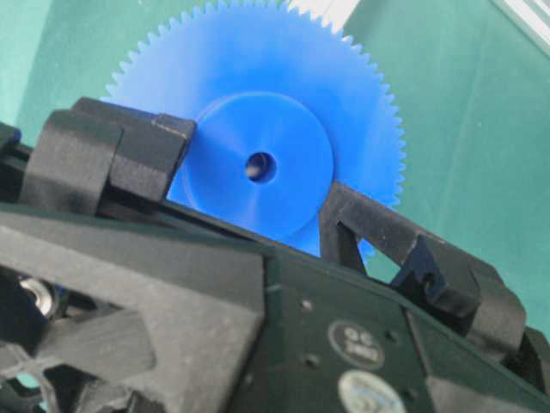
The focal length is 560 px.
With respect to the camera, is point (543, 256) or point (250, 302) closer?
point (250, 302)

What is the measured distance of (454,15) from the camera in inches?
13.02

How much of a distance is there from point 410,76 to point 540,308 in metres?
0.19

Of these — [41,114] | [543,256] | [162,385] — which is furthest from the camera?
[543,256]

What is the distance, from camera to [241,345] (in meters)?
0.09

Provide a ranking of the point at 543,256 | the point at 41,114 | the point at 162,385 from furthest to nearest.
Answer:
the point at 543,256 → the point at 41,114 → the point at 162,385

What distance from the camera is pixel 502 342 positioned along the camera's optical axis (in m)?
0.13

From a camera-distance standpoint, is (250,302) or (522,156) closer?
(250,302)

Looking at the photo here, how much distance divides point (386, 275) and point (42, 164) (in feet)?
0.83

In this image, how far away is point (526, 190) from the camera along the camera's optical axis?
37.0 cm

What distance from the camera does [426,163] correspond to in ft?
1.08

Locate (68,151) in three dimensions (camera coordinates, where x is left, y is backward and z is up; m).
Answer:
(0.042, -0.115, 0.013)

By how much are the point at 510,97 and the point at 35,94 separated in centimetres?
28.0

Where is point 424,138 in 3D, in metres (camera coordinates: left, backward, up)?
(-0.090, -0.327, 0.045)

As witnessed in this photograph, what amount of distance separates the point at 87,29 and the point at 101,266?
0.702ft

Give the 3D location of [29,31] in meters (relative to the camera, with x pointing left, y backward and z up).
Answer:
(0.115, -0.266, 0.087)

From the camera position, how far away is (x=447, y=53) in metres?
0.33

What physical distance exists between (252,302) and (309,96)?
97 mm

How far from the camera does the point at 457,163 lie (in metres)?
0.34

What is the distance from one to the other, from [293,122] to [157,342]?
9.7 cm

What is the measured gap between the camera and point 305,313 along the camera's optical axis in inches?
3.68

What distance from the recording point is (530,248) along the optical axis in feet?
1.24
